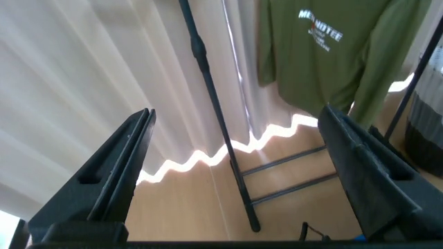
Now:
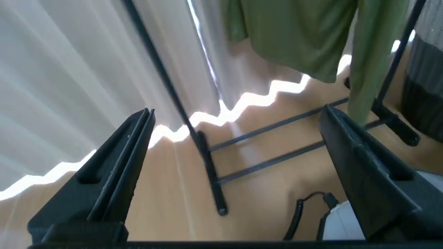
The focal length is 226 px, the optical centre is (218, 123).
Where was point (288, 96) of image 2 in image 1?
[308, 129]
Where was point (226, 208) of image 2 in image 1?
[259, 226]
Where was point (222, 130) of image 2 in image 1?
[251, 157]
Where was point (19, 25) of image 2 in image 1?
[115, 86]
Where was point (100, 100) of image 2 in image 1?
[159, 135]
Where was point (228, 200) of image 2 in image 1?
[261, 220]
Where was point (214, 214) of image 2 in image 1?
[250, 231]
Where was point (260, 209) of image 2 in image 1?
[287, 228]
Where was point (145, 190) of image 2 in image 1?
[189, 207]
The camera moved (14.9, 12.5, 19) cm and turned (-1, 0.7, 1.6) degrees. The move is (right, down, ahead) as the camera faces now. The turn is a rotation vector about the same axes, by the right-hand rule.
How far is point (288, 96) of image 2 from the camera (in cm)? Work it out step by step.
Match in image 1: (308, 129)
Lens distortion: small
Corrected for the turn = (308, 129) rotated by (1, -0.7, -1.6) degrees = (305, 123)
Disparity in y = 123 - 96 = 27 px
Pixels from centre = 123 - 123 = 0 px
Depth = (focal length * move down - pixels from centre * move ahead) / disparity = (226 * 12.5 - 0 * 19) / 27 = (2825 - 0) / 27 = 2825 / 27 = 104.6 cm
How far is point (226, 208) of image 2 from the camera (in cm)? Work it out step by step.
Match in image 1: (259, 226)
Lens distortion: small
Corrected for the turn = (259, 226) rotated by (1, -0.7, -1.6) degrees = (259, 220)
Disparity in x = 259 - 226 = 33 px
Pixels from centre = 259 - 218 = 41 px
Depth = (focal length * move right - pixels from centre * move ahead) / disparity = (226 * 14.9 - 41 * 19) / 33 = (3367.4 - 779) / 33 = 2588.4 / 33 = 78.4 cm
